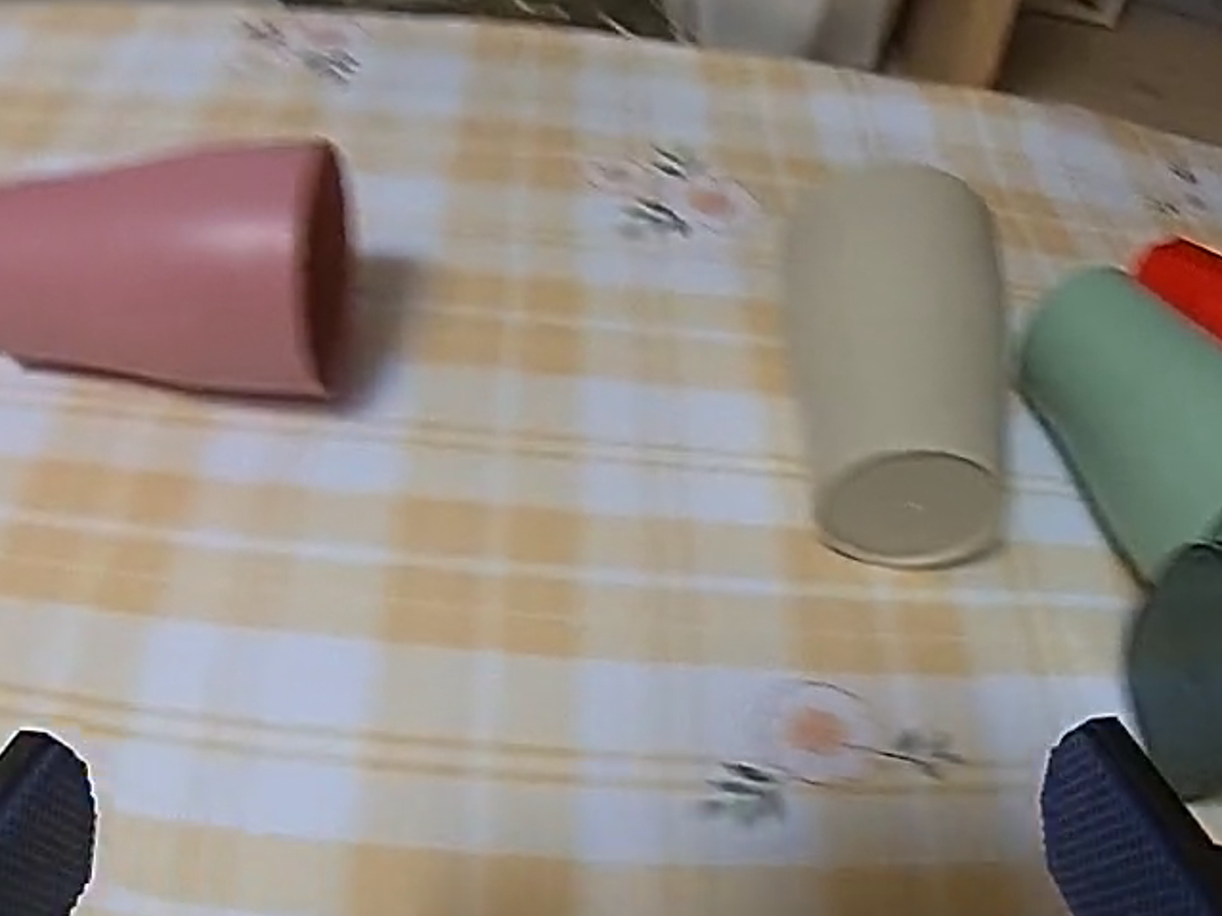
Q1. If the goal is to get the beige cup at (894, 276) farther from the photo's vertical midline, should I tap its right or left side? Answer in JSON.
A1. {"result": "left"}

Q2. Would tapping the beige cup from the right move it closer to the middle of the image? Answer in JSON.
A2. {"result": "yes"}

